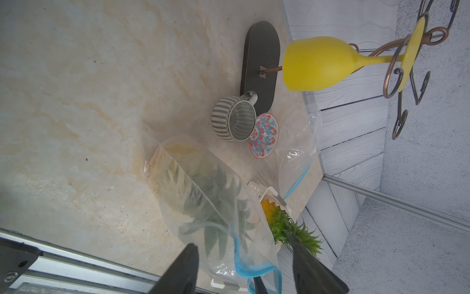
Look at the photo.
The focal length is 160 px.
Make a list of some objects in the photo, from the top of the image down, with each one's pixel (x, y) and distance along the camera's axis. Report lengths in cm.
yellow wine glass: [320, 63]; 24.3 cm
striped ceramic mug: [240, 102]; 36.3 cm
artificial pineapple: [280, 224]; 49.6 cm

